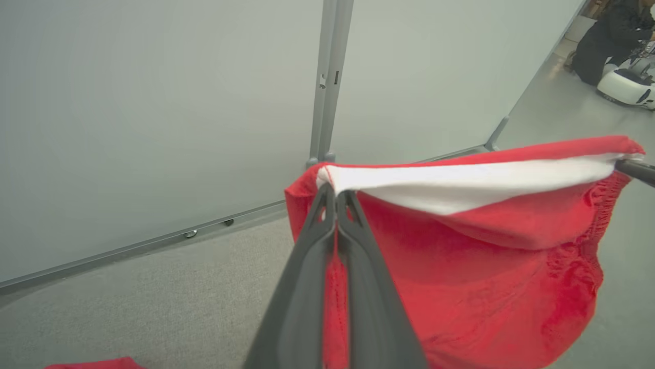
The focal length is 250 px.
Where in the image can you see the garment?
(460,256)

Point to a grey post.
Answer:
[327, 77]

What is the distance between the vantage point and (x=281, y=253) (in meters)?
0.361

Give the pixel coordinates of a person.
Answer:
(614, 35)
